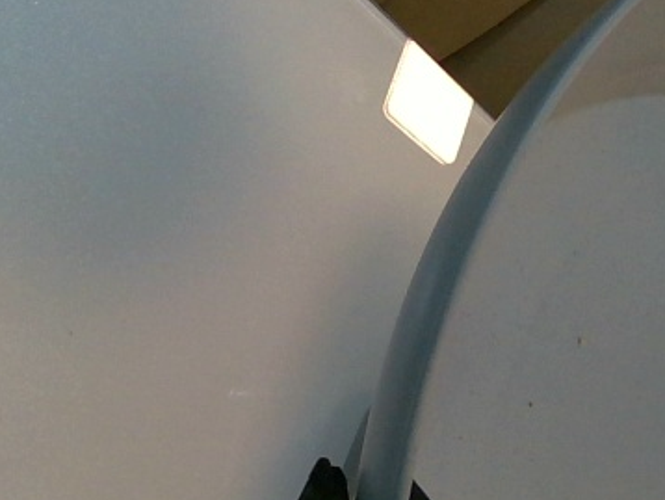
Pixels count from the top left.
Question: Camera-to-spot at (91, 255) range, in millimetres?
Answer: 389 mm.

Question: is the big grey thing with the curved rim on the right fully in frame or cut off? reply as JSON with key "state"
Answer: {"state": "cut off"}

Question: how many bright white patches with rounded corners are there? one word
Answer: One

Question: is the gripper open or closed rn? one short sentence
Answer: Can't tell, only small black bits show at the bottom edge.

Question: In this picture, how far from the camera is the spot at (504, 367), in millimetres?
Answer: 122 mm.

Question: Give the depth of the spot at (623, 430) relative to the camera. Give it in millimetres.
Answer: 140 mm.

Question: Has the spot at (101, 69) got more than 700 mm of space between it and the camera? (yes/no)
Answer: No.

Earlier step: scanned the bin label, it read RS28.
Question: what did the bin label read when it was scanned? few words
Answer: It read RS28

